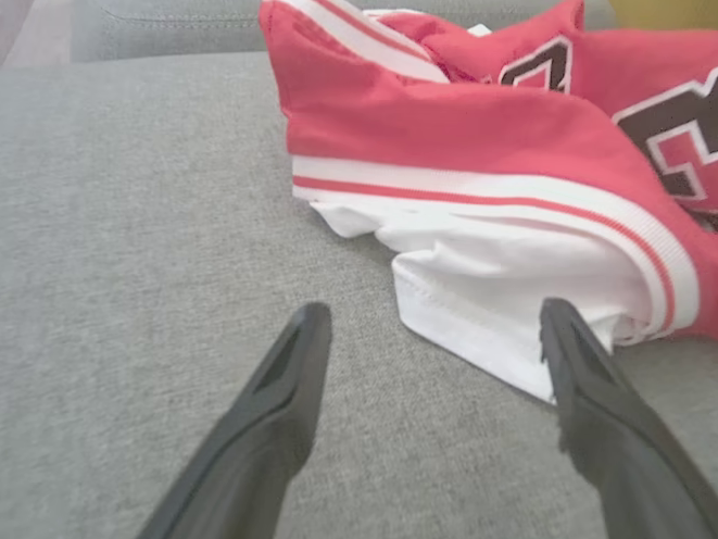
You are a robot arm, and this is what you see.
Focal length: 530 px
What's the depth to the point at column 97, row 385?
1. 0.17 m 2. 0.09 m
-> 1
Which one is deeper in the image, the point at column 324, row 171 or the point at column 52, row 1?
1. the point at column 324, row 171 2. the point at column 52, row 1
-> 2
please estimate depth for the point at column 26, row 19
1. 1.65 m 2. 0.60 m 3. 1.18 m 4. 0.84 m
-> 3
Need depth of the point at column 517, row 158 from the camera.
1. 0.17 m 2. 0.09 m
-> 1
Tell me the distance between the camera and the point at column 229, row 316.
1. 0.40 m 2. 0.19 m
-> 2
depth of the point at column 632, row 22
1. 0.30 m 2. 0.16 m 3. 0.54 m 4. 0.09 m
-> 3
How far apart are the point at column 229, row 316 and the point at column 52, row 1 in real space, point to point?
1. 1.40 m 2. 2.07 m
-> 1
